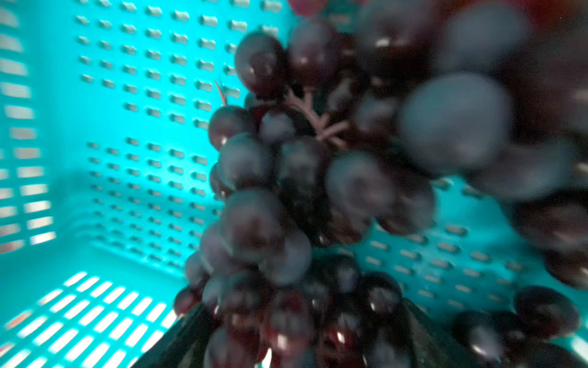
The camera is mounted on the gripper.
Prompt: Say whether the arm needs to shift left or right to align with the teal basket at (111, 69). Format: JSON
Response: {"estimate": "left"}

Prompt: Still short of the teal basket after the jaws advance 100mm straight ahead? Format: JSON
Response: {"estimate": false}

